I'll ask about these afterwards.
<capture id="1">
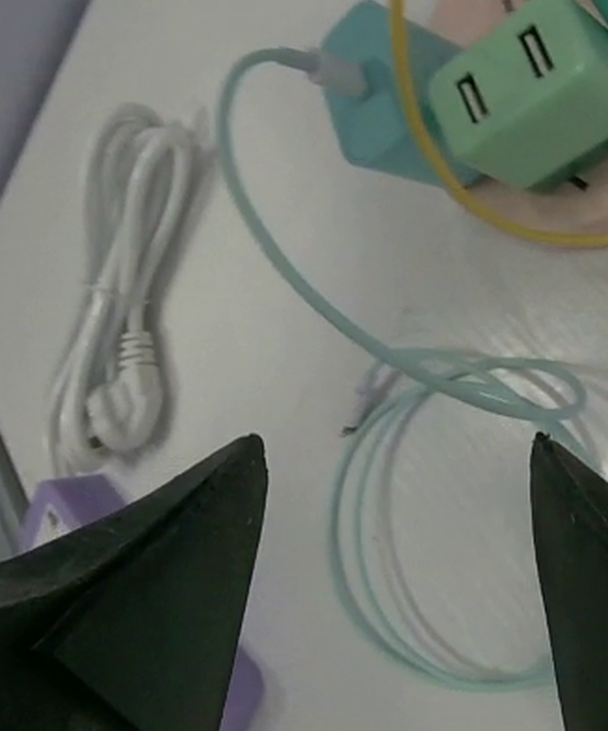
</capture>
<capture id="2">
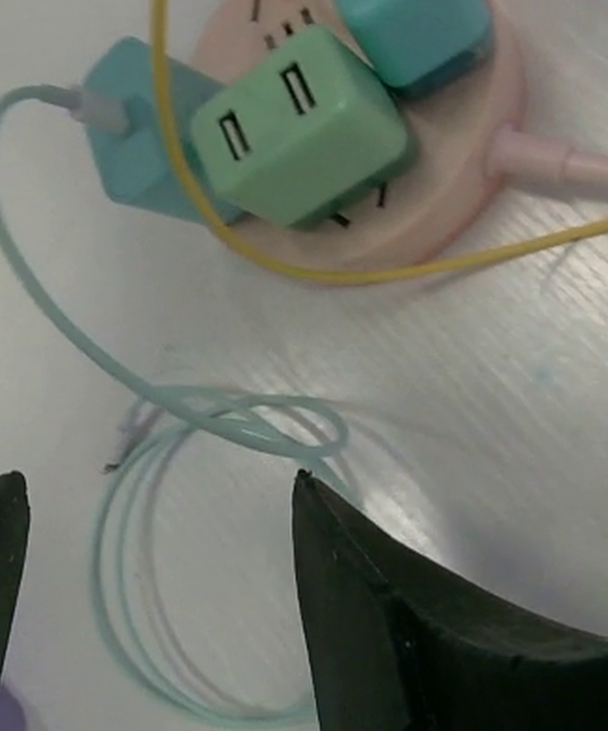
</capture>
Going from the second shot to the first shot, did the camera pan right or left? Left
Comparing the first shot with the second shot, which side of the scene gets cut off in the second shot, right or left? Left
